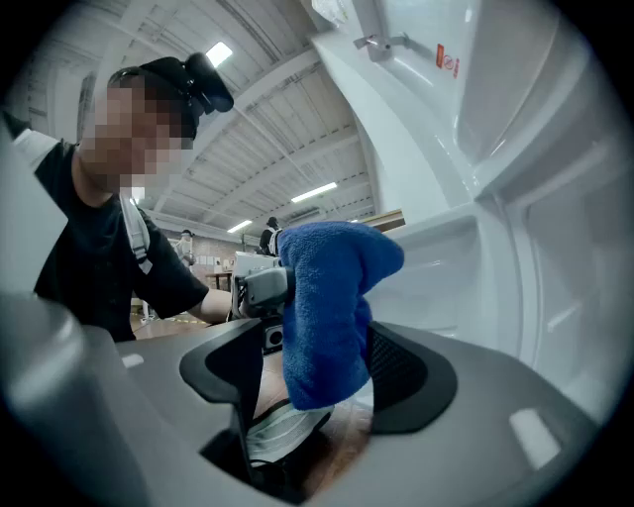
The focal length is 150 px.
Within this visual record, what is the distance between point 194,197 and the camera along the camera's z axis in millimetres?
3101

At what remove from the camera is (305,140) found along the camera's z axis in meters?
2.45

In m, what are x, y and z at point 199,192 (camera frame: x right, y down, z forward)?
(-2.873, -1.435, 3.019)

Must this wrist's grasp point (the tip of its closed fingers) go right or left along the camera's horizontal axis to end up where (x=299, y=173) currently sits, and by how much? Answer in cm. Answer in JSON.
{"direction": "left", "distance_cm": 37.4}

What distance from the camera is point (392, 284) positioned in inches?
11.30

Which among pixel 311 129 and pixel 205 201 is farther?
pixel 205 201

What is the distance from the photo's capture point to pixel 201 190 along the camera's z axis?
297.4 centimetres

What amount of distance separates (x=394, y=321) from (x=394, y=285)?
8.0 cm

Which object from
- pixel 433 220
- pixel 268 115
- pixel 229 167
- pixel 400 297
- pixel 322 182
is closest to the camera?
pixel 433 220

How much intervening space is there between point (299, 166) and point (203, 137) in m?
1.85

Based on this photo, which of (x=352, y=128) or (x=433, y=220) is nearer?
(x=433, y=220)

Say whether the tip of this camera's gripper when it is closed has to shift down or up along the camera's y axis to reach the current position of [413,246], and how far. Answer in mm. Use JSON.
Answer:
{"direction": "up", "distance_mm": 61}

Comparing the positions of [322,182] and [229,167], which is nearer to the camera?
[229,167]

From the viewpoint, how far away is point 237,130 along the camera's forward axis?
1903 mm

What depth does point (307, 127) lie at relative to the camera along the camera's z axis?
217.5cm

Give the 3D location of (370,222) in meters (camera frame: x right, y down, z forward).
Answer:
(0.452, -0.235, 1.185)

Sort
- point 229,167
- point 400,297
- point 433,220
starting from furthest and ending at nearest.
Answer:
point 229,167 → point 400,297 → point 433,220

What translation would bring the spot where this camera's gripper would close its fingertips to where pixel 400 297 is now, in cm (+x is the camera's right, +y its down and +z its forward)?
(17.7, 4.2, 16.5)

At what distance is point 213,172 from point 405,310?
3774 mm

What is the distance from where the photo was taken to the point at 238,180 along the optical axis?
3081 millimetres

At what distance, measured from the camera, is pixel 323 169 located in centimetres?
325.7

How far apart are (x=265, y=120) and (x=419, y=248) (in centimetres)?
283.8

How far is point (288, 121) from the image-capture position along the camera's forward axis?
2.00m

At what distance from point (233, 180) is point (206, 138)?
4.912 ft

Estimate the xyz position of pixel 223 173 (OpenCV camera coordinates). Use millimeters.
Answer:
(-2005, -1666, 2736)

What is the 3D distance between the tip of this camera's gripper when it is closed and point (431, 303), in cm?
24.2

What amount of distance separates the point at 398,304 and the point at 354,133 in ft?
9.84
